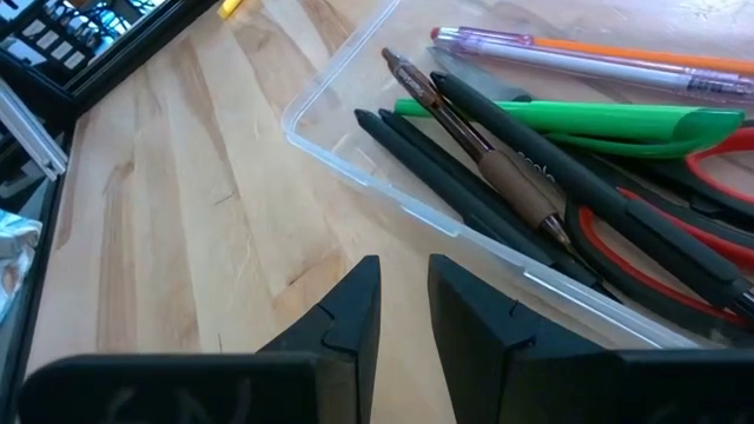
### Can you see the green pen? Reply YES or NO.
YES

